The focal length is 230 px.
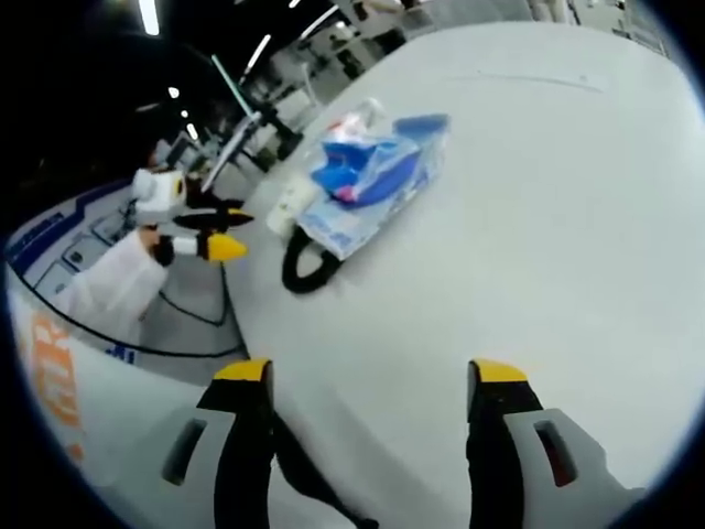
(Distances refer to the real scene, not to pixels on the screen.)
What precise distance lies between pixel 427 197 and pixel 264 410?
21.9 centimetres

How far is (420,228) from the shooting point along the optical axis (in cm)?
21.1

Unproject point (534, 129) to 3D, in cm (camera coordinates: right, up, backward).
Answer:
(18.6, 14.1, -17.8)

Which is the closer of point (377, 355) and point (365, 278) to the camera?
point (377, 355)

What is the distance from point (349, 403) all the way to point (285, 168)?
0.53 m

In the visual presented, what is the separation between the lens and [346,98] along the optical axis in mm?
574

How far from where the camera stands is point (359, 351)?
18.8 centimetres

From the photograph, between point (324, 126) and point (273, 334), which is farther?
point (324, 126)

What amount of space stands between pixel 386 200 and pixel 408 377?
16.4 centimetres

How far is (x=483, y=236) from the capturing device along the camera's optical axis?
0.17 m

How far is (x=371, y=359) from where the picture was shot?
178 mm

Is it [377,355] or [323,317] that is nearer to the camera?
[377,355]

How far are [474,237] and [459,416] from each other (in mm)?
136

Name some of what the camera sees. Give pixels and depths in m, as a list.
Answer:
- bottle (350, 122): 0.329 m
- blue packet (369, 176): 0.225 m

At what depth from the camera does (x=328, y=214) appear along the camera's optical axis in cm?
25.8

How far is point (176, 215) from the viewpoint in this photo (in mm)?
249

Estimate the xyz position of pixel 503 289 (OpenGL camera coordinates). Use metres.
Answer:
(0.098, -0.022, -0.144)

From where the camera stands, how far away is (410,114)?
1.066ft
